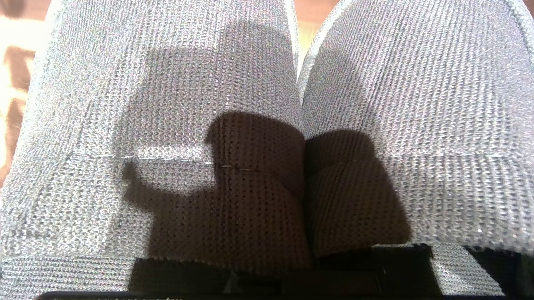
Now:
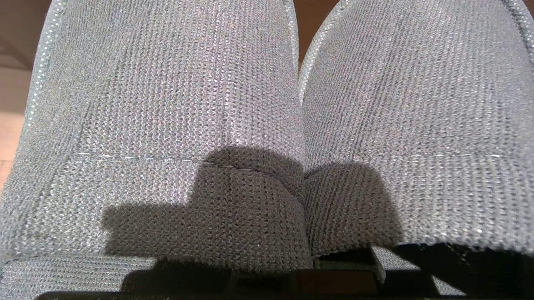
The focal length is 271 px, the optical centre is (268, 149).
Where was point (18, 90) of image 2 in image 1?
out of view
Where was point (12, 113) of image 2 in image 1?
out of view
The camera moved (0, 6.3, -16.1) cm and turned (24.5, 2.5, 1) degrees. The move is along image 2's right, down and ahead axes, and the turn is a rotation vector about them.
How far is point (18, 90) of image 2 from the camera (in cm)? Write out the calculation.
Match in image 1: out of view, so can't triangulate
Depth ≈ 69.2 cm
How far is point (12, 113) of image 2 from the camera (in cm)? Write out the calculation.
Match in image 1: out of view, so can't triangulate
Depth ≈ 67.2 cm
